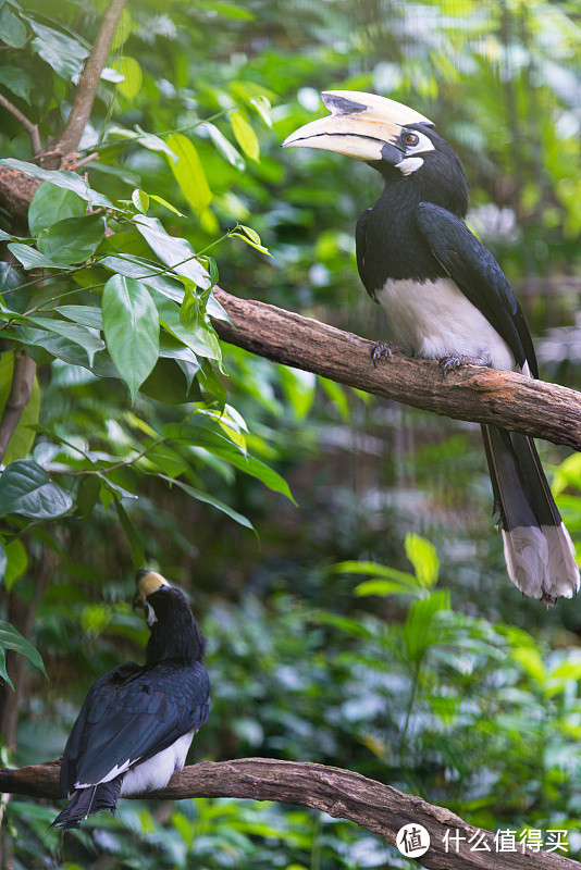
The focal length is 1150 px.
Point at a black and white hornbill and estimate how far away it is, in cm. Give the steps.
Position in the image: (138, 711)
Opposite edges: (77, 827), (188, 605)
Apparent size = sqrt((188 - 77)**2 + (827 - 605)**2) = 248 px
Physical size ~ 32.0 cm
Distance from the camera = focal length * physical size / apparent size = 1150 * 32.0 / 248 = 148.4 cm
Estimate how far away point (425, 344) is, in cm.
161.0
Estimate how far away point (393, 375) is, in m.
1.492
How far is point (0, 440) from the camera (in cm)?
139.5
